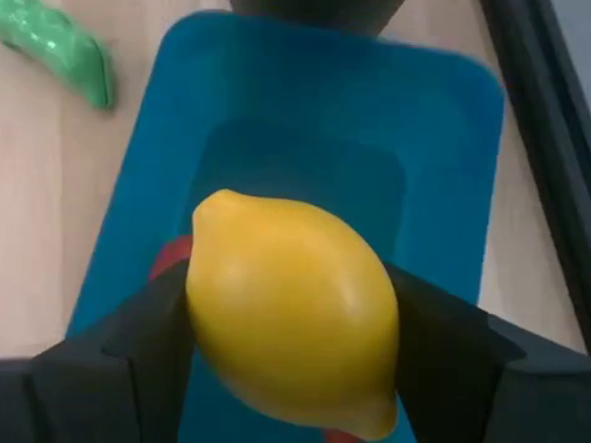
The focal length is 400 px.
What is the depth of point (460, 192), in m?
0.16
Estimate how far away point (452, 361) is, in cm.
6.7
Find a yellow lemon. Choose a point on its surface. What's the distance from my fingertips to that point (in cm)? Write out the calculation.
Where the fingertips would meet: at (277, 286), depth ≈ 10.9 cm
Yellow lemon: at (292, 312), depth ≈ 7.7 cm
Ahead = object depth - fingertip depth = 7.7 - 10.9 = -3.2 cm
Right of the fingertips ≈ 0.0 cm
Down from the fingertips ≈ -0.1 cm
Total distance = √(ahead² + right² + down²) = √((-3.2)² + 0.0² + (-0.1)²) = 3.2 cm
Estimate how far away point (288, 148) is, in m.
0.22
